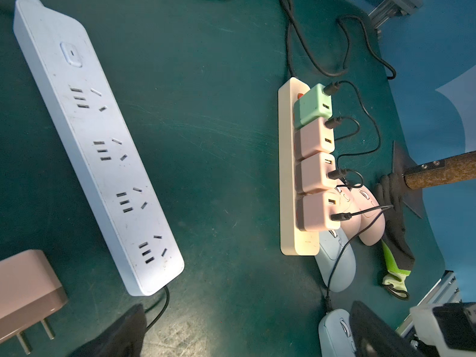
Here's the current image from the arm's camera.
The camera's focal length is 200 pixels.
(1) Looking at the image, is the white power strip at (52, 36) situated on the gripper's left or right?
Solution: left
(2) How far forward, along the gripper's axis, is the white power strip at (52, 36) from the tips of the jaws? (in centimetres)
Solution: 13.1
